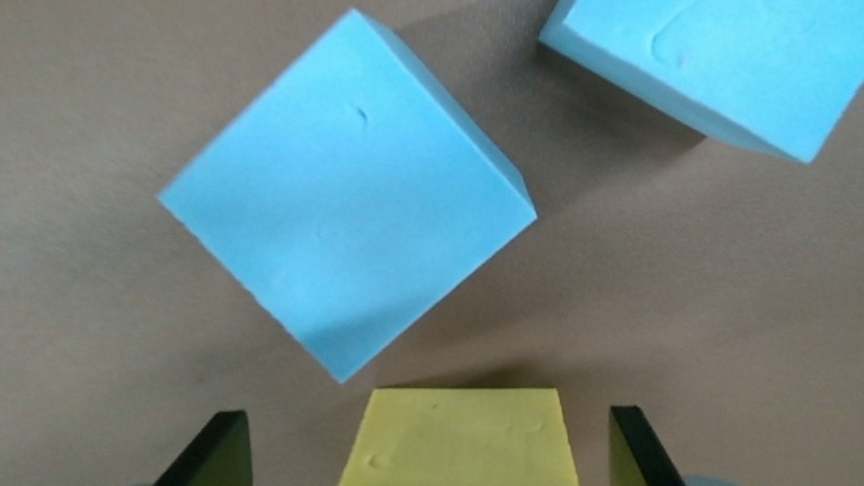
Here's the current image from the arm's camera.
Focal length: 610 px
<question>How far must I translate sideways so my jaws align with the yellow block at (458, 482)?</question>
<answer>right by 0.7cm</answer>
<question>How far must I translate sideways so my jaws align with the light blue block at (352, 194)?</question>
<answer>left by 1.5cm</answer>
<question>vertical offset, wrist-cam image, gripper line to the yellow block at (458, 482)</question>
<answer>down by 1.6cm</answer>
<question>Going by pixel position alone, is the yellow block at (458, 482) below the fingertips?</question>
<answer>yes</answer>
